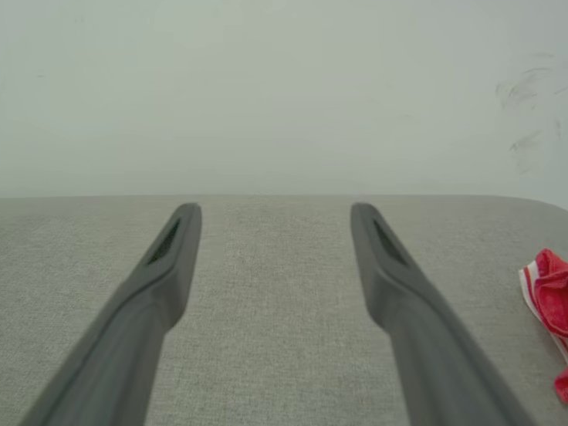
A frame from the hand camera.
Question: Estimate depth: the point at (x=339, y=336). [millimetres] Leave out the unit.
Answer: 286

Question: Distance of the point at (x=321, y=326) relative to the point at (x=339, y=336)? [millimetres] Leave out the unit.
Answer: 16

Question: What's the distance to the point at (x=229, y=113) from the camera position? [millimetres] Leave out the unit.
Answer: 657

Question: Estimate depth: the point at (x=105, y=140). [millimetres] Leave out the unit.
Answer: 699

